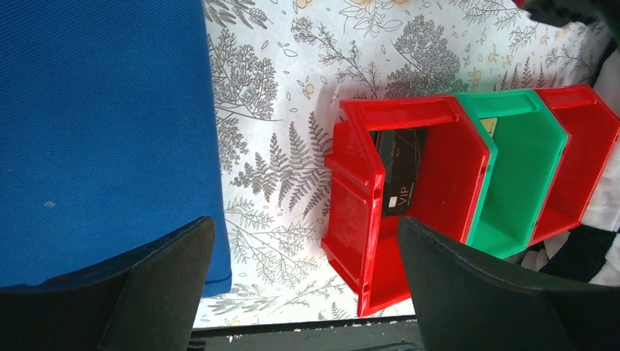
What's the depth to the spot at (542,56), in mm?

376

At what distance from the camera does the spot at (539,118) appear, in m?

0.328

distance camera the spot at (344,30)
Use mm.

250

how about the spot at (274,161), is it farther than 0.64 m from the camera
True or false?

false

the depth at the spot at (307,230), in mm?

312

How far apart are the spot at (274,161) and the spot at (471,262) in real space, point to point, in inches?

7.8

